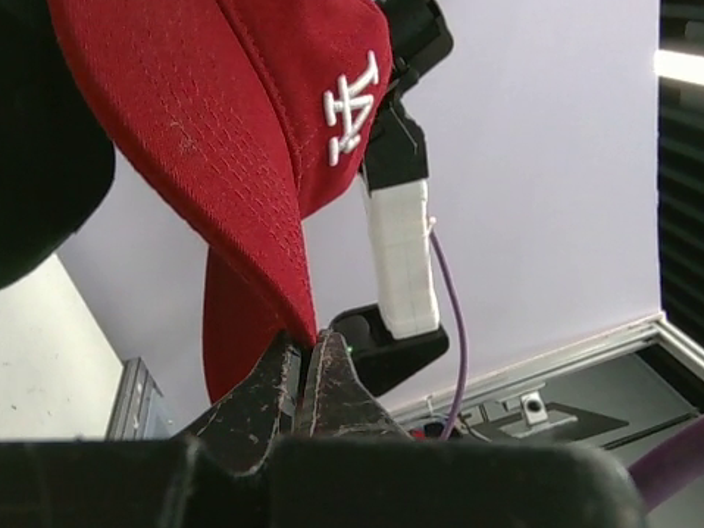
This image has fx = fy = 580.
<question>Which one's nearer, the red cap at (x=230, y=81) or the spot at (x=504, y=127)?</question>
<answer>That would be the red cap at (x=230, y=81).</answer>
<question>For the spot at (x=275, y=287) and the spot at (x=263, y=37), which is farther from the camera?</question>
<answer>Probably the spot at (x=263, y=37).</answer>
<question>what depth is the spot at (x=698, y=16) at
Give it in mm.</question>
<answer>It's about 2310 mm away.</answer>
<question>Please report how much more distance separates the camera from the spot at (x=102, y=321) than from the spot at (x=168, y=128). Give it in mm.</question>
<answer>785 mm farther.</answer>
<question>How much distance separates the camera from the spot at (x=582, y=287) in mm?</question>
<answer>1065 mm or so.</answer>
<question>Can you measure the spot at (x=698, y=16) to the red cap at (x=230, y=81) in mm?</question>
<answer>Straight line: 2736 mm.</answer>
